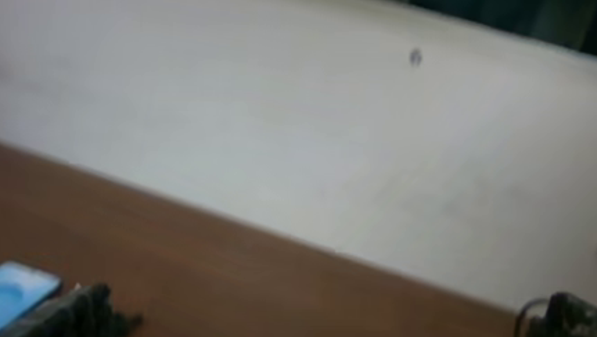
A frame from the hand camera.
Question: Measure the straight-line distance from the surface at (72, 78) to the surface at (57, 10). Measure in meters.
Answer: Straight line: 0.106 m.

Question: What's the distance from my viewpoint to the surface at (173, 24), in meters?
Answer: Roughly 0.675 m.

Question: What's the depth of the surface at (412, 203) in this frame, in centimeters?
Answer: Estimated at 68.1 cm.

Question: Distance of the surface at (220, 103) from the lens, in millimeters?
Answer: About 699 mm.

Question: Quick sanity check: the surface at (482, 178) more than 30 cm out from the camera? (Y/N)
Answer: Y

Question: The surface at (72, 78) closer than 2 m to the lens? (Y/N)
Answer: Y

